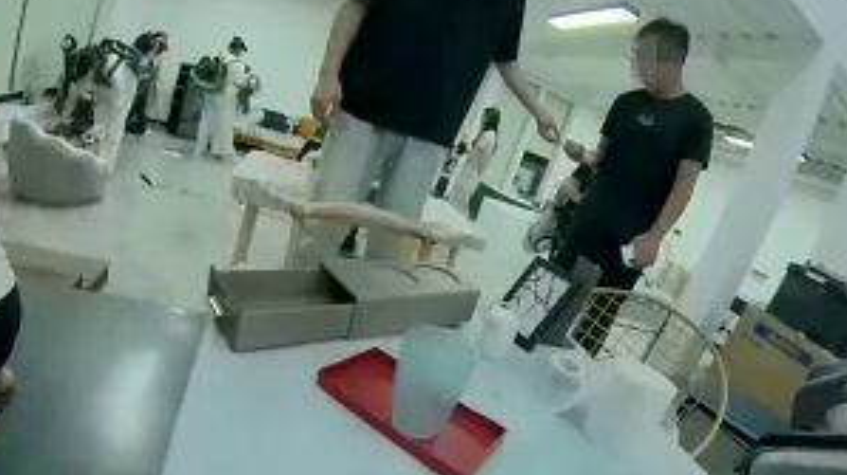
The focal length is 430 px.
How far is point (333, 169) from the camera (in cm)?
124.3
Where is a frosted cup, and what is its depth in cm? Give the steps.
Position in the image: (433, 356)
Endpoints: (397, 378), (465, 389)
Apparent span = sqrt((465 - 397)^2 + (389 - 378)^2) = 69 px
Real span: about 6.5 cm
Distance = focal length * real span / apparent span = 430 * 6.5 / 69 = 40.5 cm
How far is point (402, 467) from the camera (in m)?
0.376
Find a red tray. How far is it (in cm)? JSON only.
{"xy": [362, 382], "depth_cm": 47.7}
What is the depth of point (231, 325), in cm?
43.3
